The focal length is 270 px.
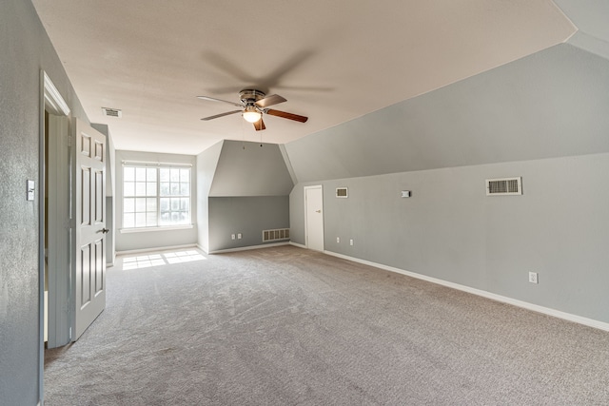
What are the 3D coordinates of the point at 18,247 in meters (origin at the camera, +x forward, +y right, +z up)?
(1.46, -1.51, -0.24)

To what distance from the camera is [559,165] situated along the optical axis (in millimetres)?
3082

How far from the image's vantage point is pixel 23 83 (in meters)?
1.53

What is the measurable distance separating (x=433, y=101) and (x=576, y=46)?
1.32 metres

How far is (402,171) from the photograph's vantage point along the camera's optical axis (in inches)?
189

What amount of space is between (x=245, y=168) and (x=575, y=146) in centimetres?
557

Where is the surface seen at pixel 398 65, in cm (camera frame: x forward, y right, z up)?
(255, 87, 128)

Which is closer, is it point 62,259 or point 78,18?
point 78,18

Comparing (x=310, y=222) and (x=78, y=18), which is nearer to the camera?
(x=78, y=18)

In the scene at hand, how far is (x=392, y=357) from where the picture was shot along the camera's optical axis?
237 cm

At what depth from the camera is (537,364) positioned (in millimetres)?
2236

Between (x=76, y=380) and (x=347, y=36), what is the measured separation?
11.0 feet

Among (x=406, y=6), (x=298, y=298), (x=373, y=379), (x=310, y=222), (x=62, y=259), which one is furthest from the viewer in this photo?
(x=310, y=222)

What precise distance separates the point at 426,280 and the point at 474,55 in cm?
330

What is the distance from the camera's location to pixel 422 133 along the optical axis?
3.92 meters

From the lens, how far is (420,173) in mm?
4543

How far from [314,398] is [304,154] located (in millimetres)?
4869

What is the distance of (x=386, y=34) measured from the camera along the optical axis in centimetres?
206

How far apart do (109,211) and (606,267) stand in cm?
780

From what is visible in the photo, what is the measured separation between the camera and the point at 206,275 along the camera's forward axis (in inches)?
196

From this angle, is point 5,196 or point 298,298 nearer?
point 5,196

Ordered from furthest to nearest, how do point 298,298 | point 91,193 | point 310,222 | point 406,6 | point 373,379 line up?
point 310,222 > point 298,298 > point 91,193 > point 373,379 > point 406,6

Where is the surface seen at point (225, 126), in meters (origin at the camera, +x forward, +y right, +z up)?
(4.56, -1.30, 1.26)
